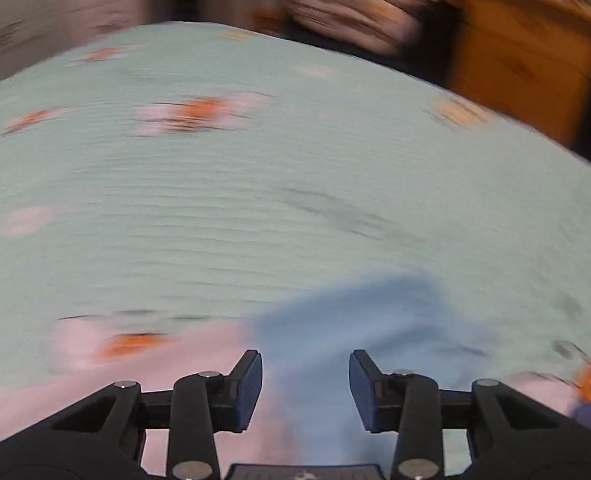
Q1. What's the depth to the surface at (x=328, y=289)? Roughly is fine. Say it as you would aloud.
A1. nine inches

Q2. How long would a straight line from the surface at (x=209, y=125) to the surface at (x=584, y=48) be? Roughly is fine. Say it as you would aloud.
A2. thirty-seven inches

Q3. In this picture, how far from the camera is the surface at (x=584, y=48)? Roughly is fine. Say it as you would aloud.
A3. twenty-seven inches

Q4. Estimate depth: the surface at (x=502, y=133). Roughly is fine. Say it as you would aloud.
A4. seventeen inches

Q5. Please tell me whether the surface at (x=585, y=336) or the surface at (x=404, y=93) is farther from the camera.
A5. the surface at (x=404, y=93)

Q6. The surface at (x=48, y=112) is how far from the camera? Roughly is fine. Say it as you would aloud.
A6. twenty inches

